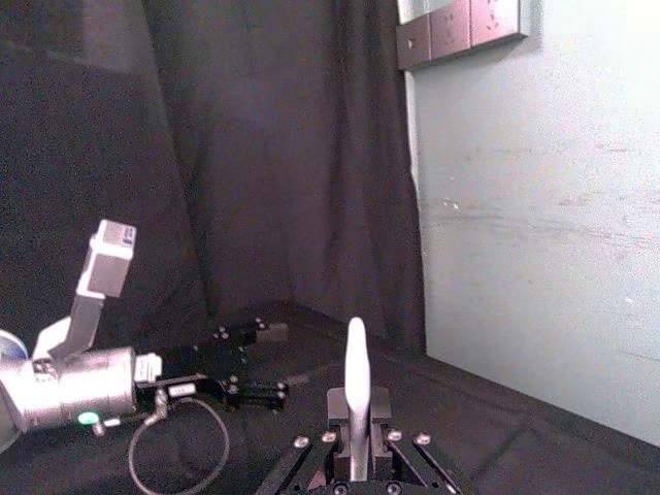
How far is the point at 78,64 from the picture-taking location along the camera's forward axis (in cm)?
66.5

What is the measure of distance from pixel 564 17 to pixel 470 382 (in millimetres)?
587

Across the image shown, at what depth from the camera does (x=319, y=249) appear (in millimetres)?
935

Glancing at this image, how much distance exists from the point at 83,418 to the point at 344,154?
0.706 meters

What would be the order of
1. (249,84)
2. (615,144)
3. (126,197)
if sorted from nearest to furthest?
(615,144)
(126,197)
(249,84)

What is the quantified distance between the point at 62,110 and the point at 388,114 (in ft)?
2.019

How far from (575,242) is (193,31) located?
0.774 m

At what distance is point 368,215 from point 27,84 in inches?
26.32

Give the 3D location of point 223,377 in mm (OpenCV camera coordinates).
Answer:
(-97, 119, 372)

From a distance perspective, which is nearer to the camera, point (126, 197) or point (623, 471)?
point (623, 471)

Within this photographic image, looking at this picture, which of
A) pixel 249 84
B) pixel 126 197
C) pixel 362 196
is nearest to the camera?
pixel 126 197

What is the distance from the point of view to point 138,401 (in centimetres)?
36.1

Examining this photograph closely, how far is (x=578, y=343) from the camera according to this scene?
2.388ft

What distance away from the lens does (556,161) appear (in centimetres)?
69.5

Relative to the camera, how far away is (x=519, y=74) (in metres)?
0.712

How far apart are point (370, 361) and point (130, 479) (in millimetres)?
335

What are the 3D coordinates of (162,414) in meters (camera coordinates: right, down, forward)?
(-0.144, 0.143, 0.349)

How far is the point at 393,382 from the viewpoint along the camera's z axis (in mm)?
541

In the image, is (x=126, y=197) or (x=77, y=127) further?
(x=126, y=197)

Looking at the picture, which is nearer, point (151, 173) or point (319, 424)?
point (319, 424)

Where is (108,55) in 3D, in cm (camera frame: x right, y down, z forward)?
(-37.3, -32.7, 68.0)

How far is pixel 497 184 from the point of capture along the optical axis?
0.786 m

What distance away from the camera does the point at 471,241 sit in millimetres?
858
